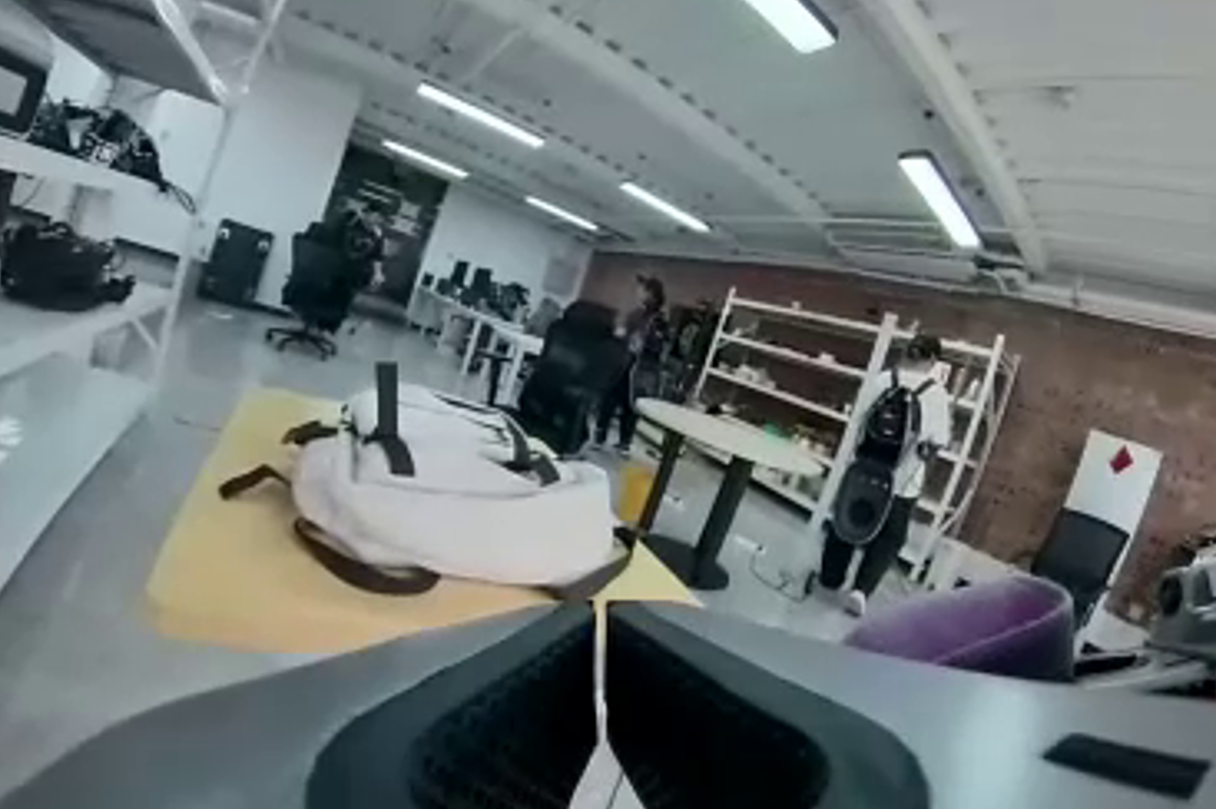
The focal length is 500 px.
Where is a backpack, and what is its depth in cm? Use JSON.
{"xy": [422, 482], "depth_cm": 49.2}
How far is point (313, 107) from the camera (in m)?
4.779
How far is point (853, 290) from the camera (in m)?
4.717
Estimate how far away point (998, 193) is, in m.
2.630
